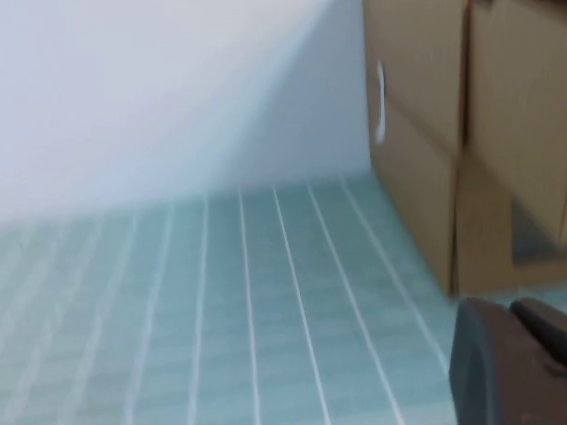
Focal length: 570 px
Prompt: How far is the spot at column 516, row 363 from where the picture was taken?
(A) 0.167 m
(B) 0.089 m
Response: B

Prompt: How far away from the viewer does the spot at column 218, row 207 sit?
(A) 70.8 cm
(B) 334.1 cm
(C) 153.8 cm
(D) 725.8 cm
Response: A

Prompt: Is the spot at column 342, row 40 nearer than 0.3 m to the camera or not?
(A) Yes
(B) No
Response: B

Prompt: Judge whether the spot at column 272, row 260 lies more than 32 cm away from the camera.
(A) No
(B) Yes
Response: B

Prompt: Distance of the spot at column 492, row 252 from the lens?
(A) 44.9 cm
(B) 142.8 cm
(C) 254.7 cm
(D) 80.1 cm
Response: A

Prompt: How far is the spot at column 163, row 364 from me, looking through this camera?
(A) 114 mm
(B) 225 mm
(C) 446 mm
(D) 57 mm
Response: C

